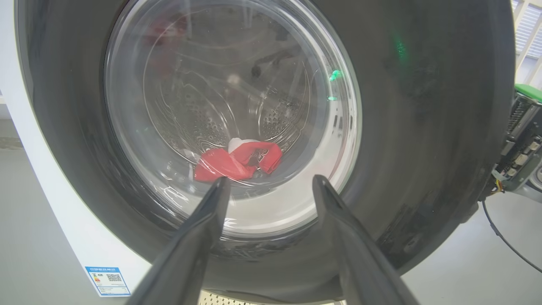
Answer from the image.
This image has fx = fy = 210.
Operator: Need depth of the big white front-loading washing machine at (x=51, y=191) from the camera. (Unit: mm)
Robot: Approximately 307 millimeters
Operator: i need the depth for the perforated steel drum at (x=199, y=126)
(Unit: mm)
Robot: Approximately 388 millimeters
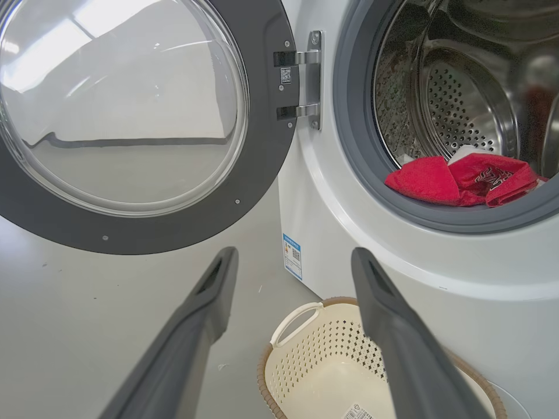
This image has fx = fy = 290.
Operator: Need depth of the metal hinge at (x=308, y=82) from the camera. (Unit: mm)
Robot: Approximately 455 millimeters
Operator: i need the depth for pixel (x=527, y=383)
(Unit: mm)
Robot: Approximately 309 millimeters
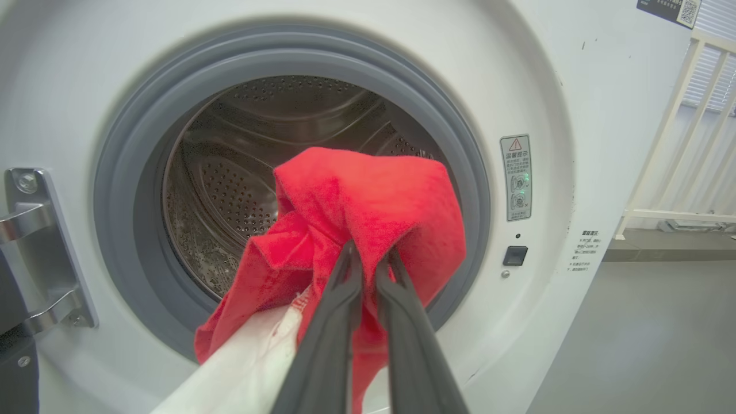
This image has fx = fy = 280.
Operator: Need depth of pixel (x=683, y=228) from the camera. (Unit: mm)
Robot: Approximately 1527 millimeters
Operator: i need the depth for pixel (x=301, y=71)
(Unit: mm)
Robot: Approximately 188 millimeters
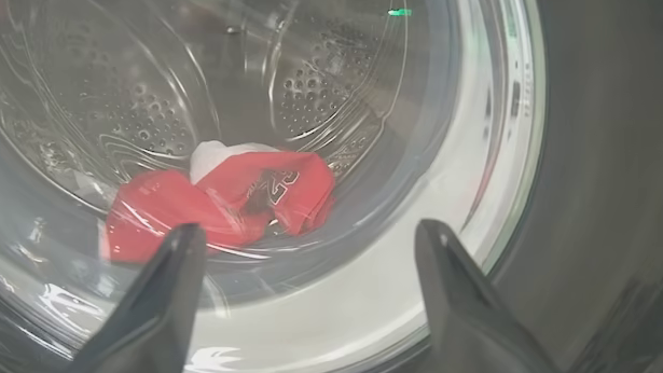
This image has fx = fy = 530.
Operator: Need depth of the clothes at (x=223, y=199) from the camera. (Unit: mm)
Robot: Approximately 392 millimeters
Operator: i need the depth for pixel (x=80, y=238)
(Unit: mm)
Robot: Approximately 344 millimeters
